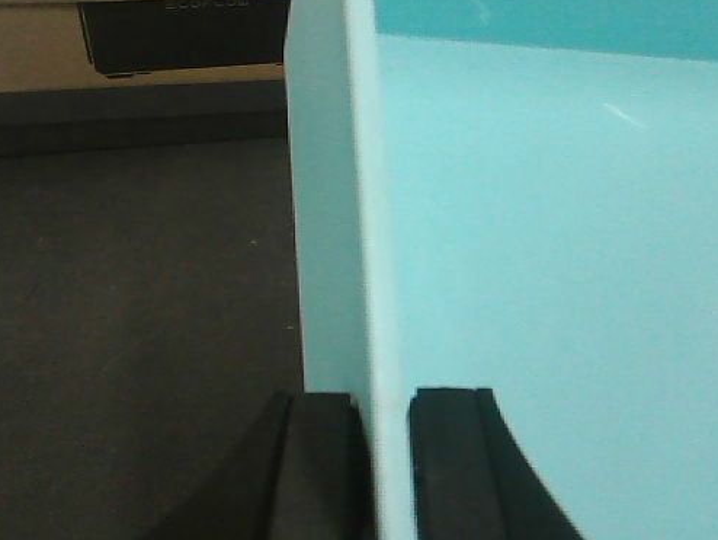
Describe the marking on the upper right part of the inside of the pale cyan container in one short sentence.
There is a short, whitish streak on the smooth surface.
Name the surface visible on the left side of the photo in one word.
Floor
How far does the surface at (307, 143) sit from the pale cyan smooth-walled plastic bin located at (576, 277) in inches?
Measured point to point, the pale cyan smooth-walled plastic bin located at (576, 277) and the surface at (307, 143) are 3.7 in apart.
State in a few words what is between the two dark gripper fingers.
The light cyan container's wall
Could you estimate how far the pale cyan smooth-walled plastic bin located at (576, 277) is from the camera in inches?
The pale cyan smooth-walled plastic bin located at (576, 277) has a depth from the camera of 8.6 in.
